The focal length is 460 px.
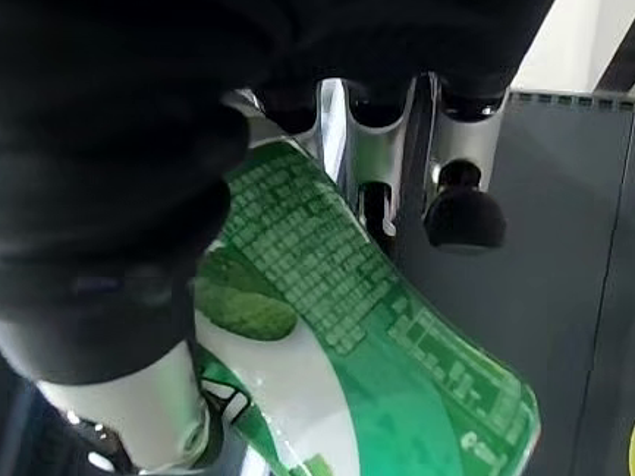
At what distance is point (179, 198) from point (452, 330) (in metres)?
0.076

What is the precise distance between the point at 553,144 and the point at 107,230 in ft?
2.032

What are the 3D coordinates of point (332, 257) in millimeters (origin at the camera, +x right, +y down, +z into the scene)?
(4, 5, 109)

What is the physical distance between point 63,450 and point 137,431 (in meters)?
0.635

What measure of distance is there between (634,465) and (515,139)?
1.275 ft

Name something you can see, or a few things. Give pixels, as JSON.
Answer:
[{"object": "can", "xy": [376, 413]}]

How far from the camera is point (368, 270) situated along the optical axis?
0.360 feet

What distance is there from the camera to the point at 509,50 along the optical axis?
0.301 ft

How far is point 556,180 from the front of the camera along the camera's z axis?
56.5cm

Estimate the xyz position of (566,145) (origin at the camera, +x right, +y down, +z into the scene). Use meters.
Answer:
(0.309, -0.114, 0.574)

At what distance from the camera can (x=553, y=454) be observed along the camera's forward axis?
19.44 inches

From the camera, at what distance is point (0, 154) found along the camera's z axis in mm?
53

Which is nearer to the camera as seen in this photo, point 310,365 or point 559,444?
point 310,365

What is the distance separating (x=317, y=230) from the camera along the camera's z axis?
0.360 ft

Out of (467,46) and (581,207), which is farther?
(581,207)

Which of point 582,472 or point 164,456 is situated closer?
point 164,456

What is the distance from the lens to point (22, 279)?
63mm

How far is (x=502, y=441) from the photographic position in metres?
0.100
